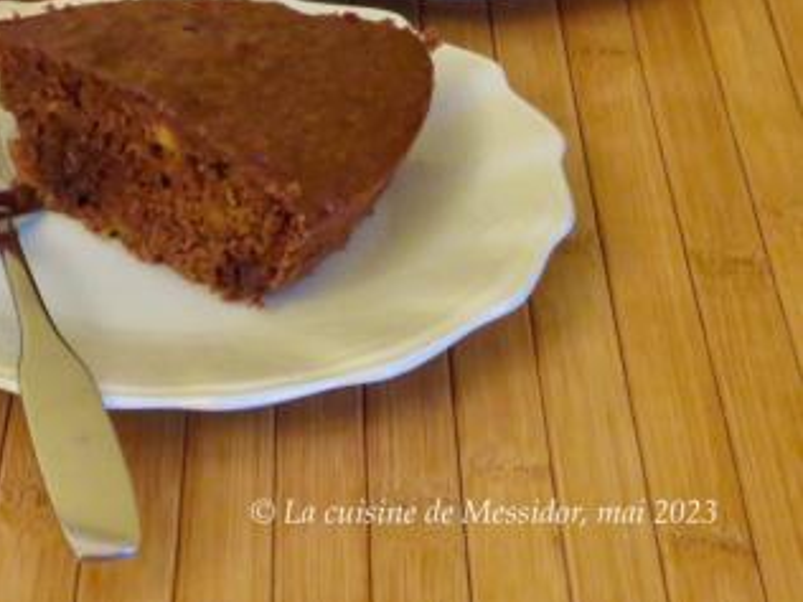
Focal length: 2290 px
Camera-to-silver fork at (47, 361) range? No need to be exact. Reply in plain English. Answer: The silver fork at (47, 361) sits about 49 cm away.
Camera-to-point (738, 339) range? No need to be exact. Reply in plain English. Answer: Point (738, 339) sits about 52 cm away.
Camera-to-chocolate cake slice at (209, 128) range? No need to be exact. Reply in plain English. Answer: The chocolate cake slice at (209, 128) sits about 50 cm away.
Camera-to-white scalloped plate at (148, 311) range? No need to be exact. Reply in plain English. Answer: The white scalloped plate at (148, 311) sits about 51 cm away.
